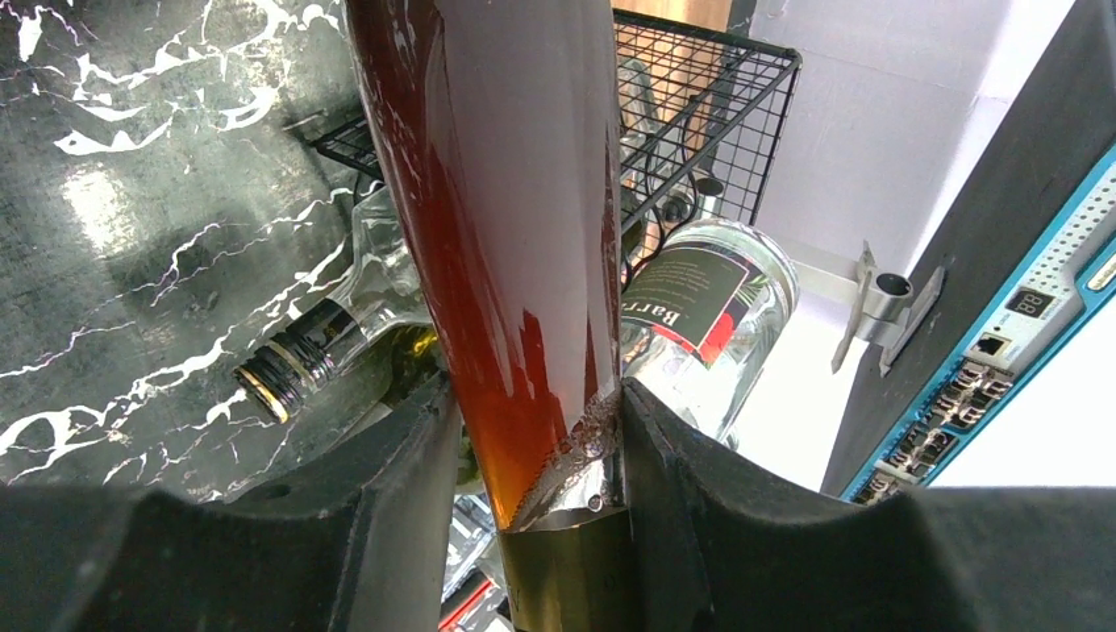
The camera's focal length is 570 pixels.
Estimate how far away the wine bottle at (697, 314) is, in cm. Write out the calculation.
Physical span: about 8.5 cm
Opposite edges: (632, 281), (769, 351)
Span in the image = sqrt((769 - 632)^2 + (351 - 281)^2) = 154 px
Distance from the camera = focal length * physical span / span in the image = 570 * 8.5 / 154 = 31.5 cm
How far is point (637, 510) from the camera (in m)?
0.119
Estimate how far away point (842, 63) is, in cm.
57.5
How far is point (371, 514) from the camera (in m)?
0.073
